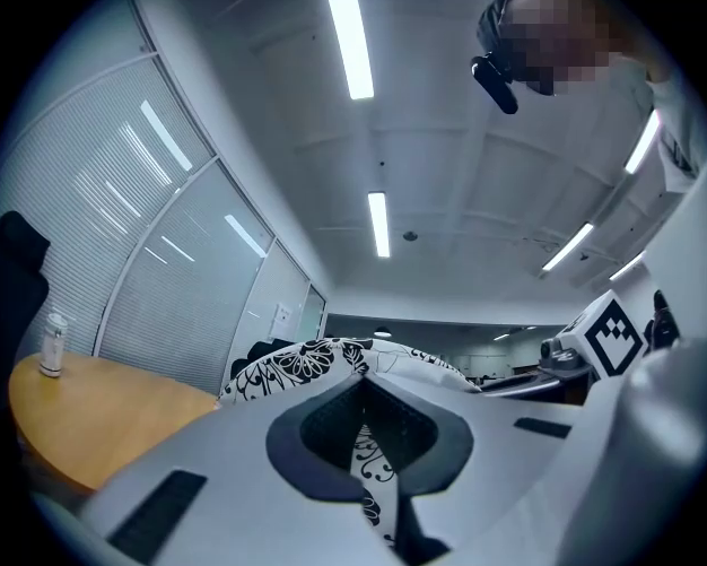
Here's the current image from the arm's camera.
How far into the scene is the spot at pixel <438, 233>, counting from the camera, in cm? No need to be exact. 309 centimetres
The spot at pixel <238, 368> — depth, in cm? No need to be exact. 90 centimetres
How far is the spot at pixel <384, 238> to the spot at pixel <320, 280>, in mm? 1508 millimetres
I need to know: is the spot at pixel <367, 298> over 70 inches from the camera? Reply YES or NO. YES
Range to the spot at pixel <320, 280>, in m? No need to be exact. 3.24 metres
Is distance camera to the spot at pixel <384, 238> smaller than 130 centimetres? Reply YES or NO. NO
